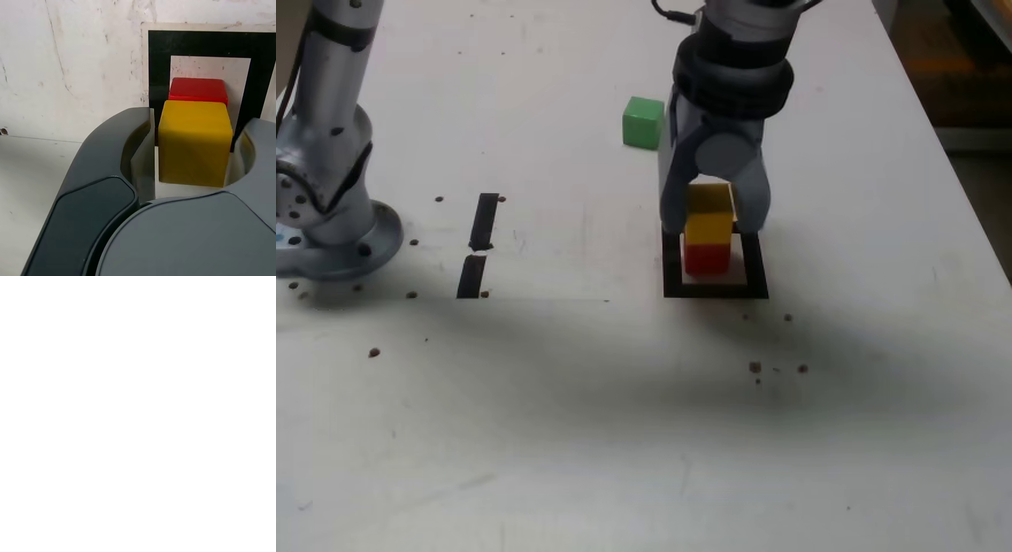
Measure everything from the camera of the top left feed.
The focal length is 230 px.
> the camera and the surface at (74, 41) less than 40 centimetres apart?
yes
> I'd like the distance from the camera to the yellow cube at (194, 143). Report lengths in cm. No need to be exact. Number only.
11
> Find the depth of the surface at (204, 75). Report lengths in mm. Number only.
181
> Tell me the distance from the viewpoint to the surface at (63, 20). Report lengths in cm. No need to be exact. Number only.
18
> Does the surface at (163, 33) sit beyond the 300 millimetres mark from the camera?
no
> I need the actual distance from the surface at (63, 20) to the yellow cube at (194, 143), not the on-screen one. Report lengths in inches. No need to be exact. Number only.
6
